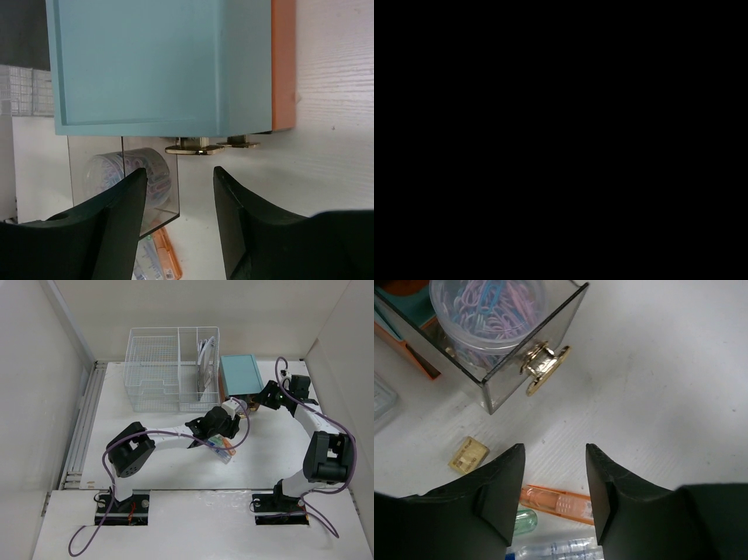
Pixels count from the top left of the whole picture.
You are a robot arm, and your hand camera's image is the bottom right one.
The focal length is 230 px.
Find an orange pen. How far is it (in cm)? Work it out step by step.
Position in the image: (558, 502)
Opposite edges: (555, 515), (562, 491)
Apparent size = √((562 - 555)² + (515 - 491)²) = 25 px
Real size ≈ 2.4 cm
Distance = focal length · real size / apparent size = 230 · 2.4 / 25 = 22.1 cm
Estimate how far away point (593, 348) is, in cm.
27.8
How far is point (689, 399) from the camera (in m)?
0.298
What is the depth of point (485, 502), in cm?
7.7
